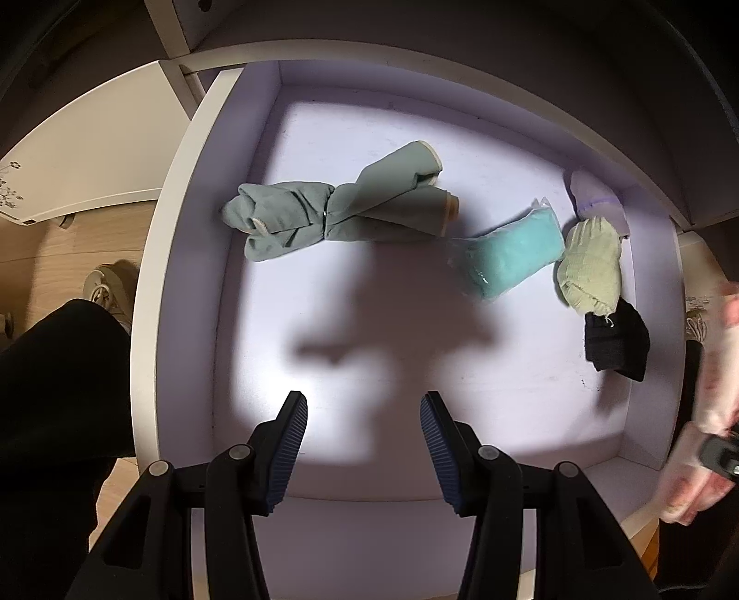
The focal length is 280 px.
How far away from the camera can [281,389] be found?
195mm

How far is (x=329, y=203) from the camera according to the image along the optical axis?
18.2cm

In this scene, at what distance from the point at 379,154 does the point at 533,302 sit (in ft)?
0.599

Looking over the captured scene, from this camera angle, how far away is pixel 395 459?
0.666 ft

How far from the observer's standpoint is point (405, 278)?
0.681 ft

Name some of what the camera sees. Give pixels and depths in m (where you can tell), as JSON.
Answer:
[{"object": "black sock", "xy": [616, 342]}, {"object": "dark trouser leg", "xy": [59, 393]}, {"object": "pale green sock ball", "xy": [589, 268], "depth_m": 0.172}, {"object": "lavender sock", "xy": [596, 199], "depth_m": 0.187}, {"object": "shoe", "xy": [106, 286]}, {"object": "teal packet", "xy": [512, 254], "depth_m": 0.189}]

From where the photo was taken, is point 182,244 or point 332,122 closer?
point 182,244

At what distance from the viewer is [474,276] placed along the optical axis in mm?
202

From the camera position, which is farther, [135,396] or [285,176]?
[285,176]

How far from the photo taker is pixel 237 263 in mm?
195

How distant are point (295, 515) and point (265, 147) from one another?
0.963ft

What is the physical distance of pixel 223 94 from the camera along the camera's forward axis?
123mm

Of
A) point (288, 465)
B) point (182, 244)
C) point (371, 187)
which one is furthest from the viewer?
point (371, 187)

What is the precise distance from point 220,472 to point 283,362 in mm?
136

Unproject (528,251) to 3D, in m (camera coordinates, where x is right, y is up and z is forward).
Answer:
(0.126, 0.051, 0.188)

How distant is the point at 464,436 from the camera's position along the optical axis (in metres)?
0.083

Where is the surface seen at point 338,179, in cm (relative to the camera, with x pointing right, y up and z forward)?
(-2.1, 10.8, 20.3)

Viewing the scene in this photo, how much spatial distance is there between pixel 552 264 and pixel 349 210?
192 millimetres
